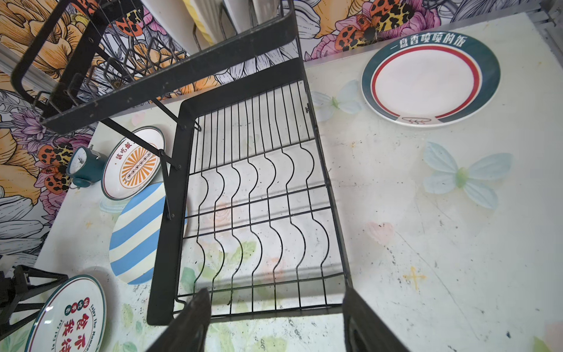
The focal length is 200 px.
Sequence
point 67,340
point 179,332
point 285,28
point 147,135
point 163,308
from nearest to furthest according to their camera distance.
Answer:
point 179,332 → point 285,28 → point 163,308 → point 67,340 → point 147,135

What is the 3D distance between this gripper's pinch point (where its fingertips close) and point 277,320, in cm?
23.9

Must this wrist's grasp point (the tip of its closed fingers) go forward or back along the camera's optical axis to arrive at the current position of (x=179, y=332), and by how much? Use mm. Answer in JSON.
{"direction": "back", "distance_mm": 27}

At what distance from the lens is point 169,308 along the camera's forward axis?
0.998 ft

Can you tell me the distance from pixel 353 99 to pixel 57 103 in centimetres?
43.5

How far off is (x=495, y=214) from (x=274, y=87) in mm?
414

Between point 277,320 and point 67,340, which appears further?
point 67,340

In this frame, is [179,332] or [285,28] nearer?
[179,332]

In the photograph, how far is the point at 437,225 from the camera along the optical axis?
0.902ft

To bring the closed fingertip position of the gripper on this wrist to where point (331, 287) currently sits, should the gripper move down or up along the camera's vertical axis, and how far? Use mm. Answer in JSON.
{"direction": "down", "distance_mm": 86}

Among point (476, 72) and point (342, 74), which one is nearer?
point (476, 72)

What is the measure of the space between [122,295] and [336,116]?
0.54m

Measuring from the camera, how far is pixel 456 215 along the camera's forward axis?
273 millimetres

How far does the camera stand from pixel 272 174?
373 millimetres

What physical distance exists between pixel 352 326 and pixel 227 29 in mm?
199

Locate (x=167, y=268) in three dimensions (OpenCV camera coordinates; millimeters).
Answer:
(-176, 125, 322)

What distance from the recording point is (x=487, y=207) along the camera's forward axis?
26.6 cm

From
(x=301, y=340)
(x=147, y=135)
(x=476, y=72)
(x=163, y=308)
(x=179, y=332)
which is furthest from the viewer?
(x=147, y=135)

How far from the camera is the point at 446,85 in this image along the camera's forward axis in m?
0.34

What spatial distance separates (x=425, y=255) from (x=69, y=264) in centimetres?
73.3

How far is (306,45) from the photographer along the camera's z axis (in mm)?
462

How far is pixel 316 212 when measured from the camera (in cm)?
32.8

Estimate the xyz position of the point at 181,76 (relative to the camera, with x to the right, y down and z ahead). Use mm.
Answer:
(-80, -87, 166)

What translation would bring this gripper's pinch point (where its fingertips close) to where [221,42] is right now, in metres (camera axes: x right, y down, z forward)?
(-0.041, -0.153, 0.056)

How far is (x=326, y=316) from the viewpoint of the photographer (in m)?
0.28

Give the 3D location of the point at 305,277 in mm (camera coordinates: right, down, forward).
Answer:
(45, 128, 296)

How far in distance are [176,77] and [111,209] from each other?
482mm
